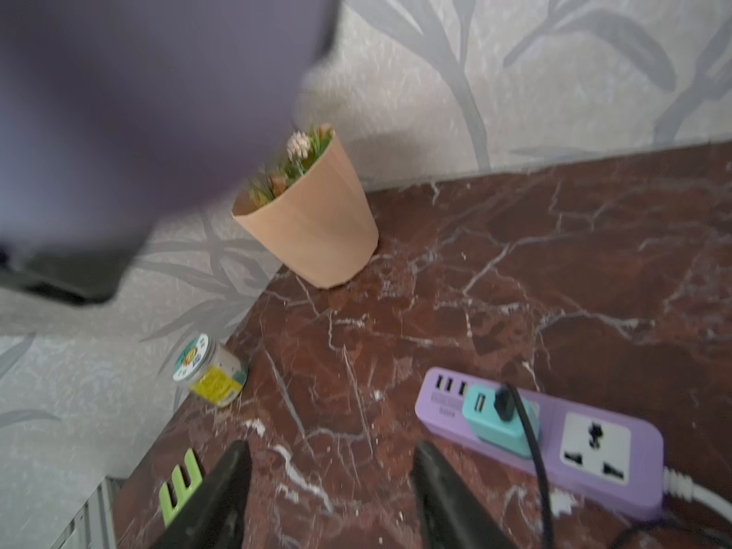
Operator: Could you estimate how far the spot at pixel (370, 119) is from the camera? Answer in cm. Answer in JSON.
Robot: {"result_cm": 58.5}
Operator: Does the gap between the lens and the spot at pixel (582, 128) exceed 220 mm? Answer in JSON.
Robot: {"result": true}
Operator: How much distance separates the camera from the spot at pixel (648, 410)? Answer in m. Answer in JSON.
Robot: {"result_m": 0.251}
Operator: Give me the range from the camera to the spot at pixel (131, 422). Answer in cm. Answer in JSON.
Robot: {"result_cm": 53.3}
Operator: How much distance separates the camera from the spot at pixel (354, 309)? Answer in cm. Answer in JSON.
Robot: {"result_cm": 46.8}
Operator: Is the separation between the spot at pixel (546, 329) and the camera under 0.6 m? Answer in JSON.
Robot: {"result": true}
